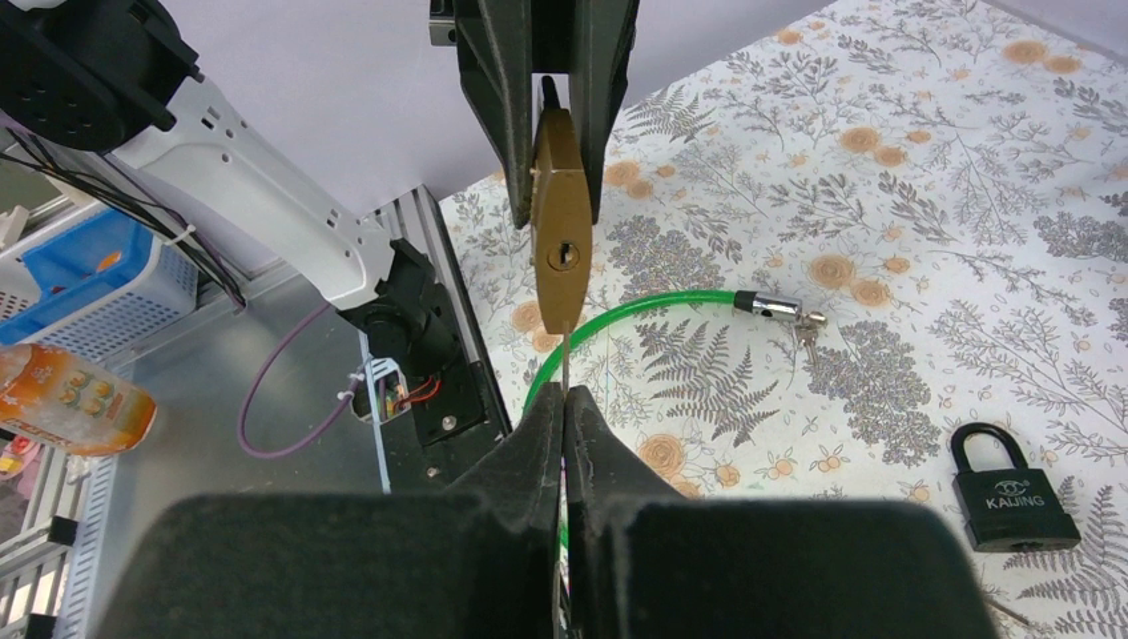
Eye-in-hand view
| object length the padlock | 3.3 inches. |
